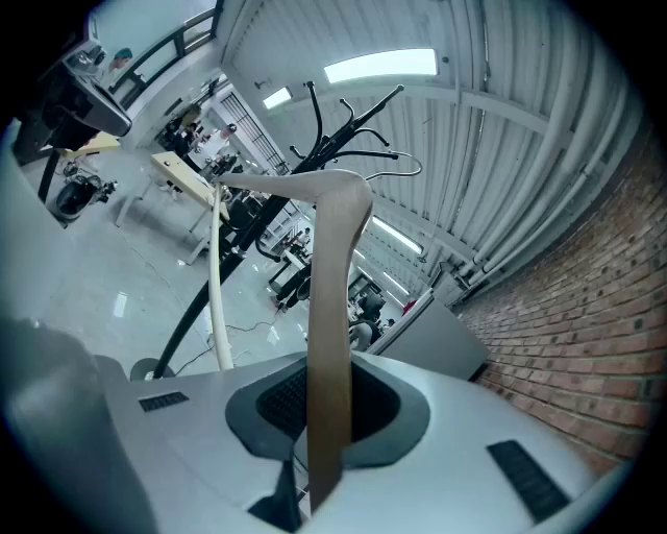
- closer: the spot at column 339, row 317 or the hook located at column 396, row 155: The spot at column 339, row 317.
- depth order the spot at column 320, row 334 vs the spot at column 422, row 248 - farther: The spot at column 422, row 248.
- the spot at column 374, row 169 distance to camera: 8.0 ft.
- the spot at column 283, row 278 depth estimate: 13.1 ft.
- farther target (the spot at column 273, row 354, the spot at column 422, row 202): The spot at column 422, row 202.
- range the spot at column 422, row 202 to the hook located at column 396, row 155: 7.7 ft.
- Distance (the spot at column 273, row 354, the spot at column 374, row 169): 10.7 ft.
